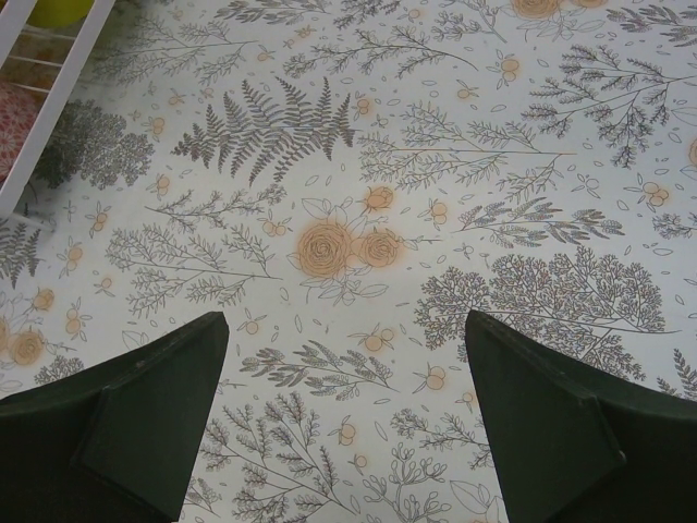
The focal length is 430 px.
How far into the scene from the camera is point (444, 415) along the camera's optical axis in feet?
0.898

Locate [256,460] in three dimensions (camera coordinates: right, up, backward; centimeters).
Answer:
(-6.2, -13.1, -28.7)

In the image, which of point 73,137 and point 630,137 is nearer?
point 630,137

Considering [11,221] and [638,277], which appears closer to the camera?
[638,277]

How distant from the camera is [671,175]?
286mm

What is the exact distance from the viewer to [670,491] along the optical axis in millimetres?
57

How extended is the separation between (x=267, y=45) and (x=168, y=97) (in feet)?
0.327

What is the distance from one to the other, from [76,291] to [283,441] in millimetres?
210

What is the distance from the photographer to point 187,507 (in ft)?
0.940

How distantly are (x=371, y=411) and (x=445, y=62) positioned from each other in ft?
0.890

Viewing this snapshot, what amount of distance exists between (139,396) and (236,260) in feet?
0.800

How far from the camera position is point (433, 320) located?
0.951 feet

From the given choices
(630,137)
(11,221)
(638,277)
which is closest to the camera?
(638,277)

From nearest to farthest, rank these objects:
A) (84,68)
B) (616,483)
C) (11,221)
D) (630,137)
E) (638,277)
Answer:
(616,483) < (638,277) < (630,137) < (11,221) < (84,68)

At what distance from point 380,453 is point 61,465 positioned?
0.237 m

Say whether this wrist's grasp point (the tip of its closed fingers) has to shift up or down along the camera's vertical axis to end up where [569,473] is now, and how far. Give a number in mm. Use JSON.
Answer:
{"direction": "down", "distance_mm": 19}

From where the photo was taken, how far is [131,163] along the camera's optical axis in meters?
0.367

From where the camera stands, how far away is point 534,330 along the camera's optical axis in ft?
0.909

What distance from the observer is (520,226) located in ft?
0.971

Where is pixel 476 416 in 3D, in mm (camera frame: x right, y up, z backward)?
(81, -95, -270)

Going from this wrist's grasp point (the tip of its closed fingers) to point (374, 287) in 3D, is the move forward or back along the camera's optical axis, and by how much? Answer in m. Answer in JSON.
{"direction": "forward", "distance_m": 0.154}

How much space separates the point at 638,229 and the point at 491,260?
0.321ft

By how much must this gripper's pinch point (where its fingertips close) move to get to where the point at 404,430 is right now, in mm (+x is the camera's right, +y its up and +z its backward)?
(37, -87, -126)

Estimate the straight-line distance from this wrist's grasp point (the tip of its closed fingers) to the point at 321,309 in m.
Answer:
0.157

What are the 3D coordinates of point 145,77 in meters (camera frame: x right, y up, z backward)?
(-0.187, 0.173, -0.389)

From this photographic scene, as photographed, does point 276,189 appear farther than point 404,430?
Yes

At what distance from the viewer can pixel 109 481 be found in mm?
77
